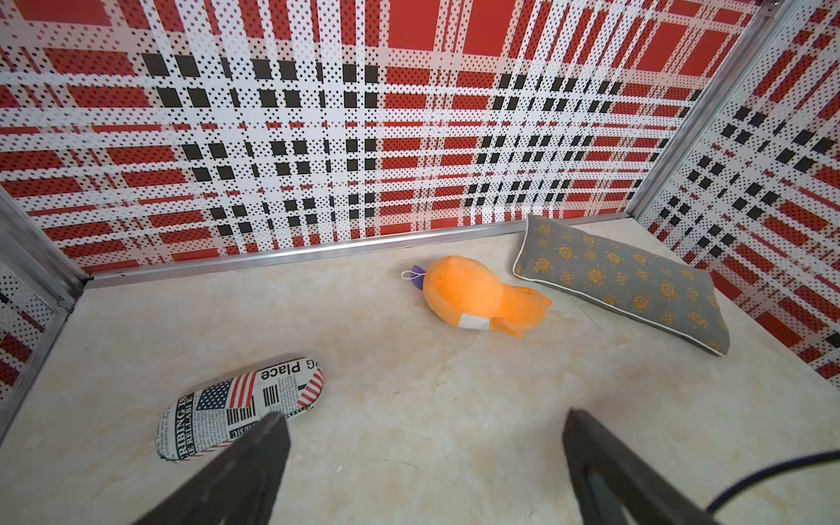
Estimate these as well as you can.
From the end effector fingertips to the orange plush whale it is 12.7 inches.
